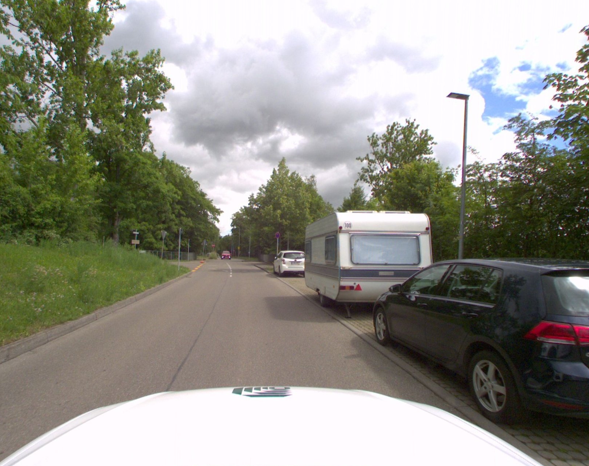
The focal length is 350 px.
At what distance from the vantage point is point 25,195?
14249 millimetres

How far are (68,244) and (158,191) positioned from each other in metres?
11.0

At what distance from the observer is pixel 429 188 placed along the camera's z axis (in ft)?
47.2

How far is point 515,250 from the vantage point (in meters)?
10.4

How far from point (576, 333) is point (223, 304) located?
874 cm

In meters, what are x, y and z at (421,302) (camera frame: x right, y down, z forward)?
(1.57, 0.88, 4.68)

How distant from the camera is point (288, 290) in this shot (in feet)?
47.1

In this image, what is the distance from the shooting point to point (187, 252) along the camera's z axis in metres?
44.6

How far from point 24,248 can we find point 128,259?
495cm

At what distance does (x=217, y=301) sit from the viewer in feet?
36.0

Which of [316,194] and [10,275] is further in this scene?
[316,194]

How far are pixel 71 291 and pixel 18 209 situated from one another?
27.6 ft

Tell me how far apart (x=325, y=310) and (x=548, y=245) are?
560 cm

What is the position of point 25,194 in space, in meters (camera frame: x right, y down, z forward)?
(-11.72, -1.65, 14.22)

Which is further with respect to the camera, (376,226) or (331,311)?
(331,311)

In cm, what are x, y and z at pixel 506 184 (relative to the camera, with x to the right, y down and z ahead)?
(584, -132, 1081)

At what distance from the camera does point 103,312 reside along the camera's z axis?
805 centimetres

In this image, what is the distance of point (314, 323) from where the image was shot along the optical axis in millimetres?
7862

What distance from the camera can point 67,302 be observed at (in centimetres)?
746

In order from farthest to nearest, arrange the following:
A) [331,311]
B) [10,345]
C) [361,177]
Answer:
[361,177]
[331,311]
[10,345]

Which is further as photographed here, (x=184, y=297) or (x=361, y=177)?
(x=361, y=177)

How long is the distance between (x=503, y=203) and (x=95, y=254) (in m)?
17.1

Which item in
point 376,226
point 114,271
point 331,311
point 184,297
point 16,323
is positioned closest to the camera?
point 16,323
